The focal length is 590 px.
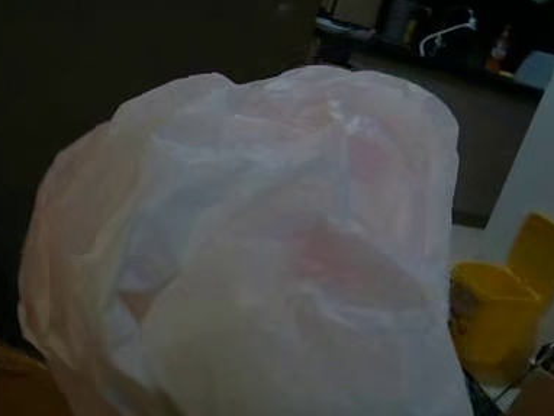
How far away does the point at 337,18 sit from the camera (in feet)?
2.15

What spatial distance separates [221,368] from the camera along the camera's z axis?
75 mm

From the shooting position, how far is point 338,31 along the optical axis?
2.181 ft

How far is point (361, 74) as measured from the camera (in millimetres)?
119

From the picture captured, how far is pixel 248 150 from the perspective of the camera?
9.4 centimetres

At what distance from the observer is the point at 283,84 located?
0.11 metres
